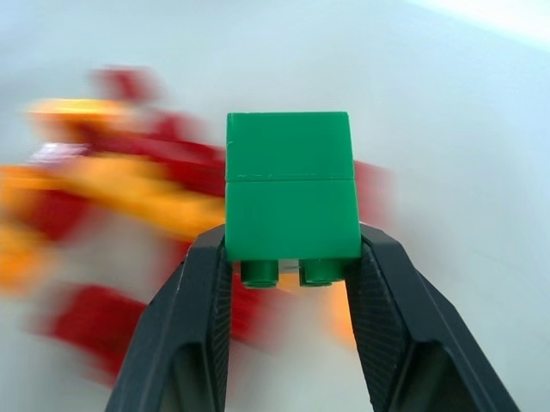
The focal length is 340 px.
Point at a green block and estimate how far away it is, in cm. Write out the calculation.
Position in the image: (271, 146)
Edges: (227, 147), (351, 146)
Size in pixels = √((351 - 227)² + (147 - 146)²) = 124 px
Actual size ≈ 3.3 cm
Depth = focal length · actual size / size in pixels = 340 · 3.3 / 124 = 9.0 cm
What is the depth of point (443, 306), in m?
0.064
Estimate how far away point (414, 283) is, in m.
0.067
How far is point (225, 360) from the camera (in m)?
0.076
